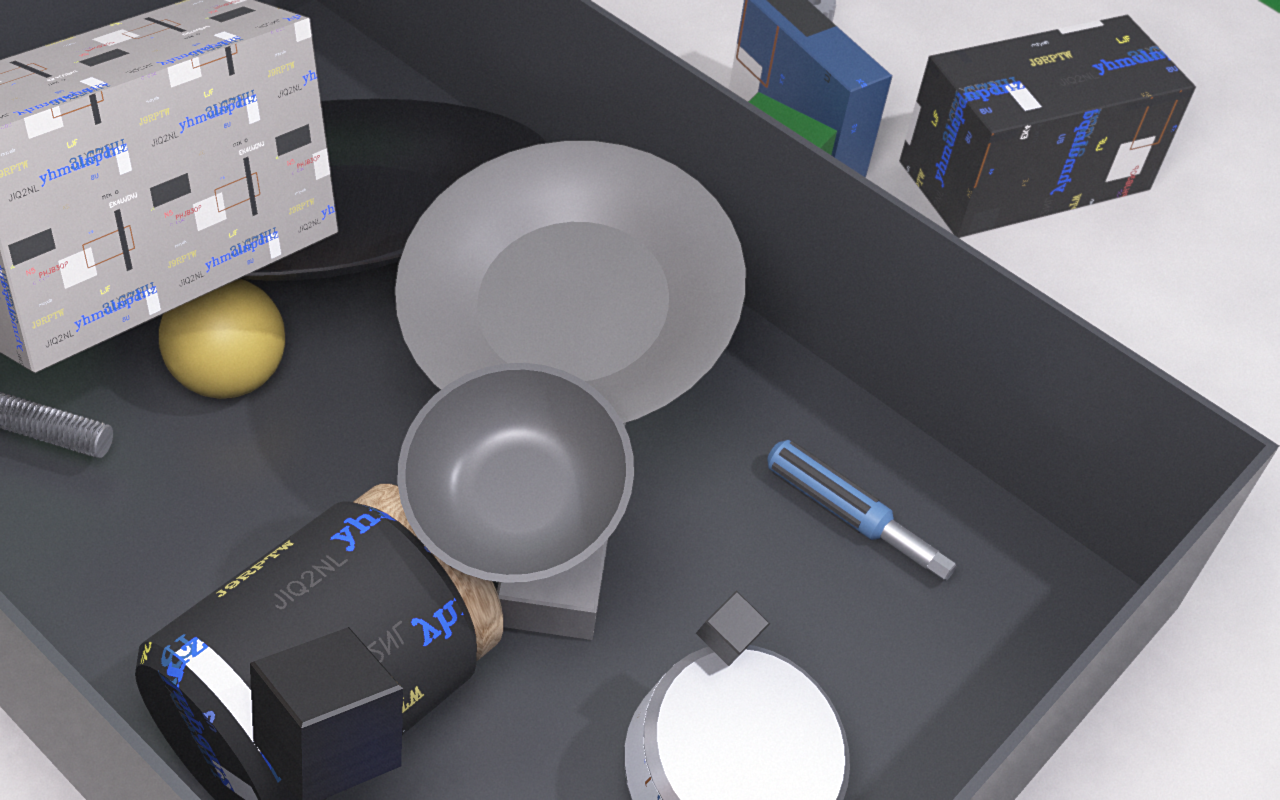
Along the viewing direction, how far away is the box located at (812, 73)? A rough figure will do. Spell it out.
Answer: eighty-seven centimetres
Checking: how far is the spot at (983, 705) from the bowl located at (515, 472)? A rough figure will do. Spell it out.
Answer: twenty-three centimetres
Is the bowl located at (515, 472) further away from the camera than the screwdriver located at (851, 504)? Yes or no?
Answer: no
From the camera, how far is the jar located at (304, 603)? A rough figure will do. Spell it out.
Answer: sixty centimetres
distance from camera to the spot at (361, 551)? A rough figure will do. Spell it out.
Answer: sixty-two centimetres
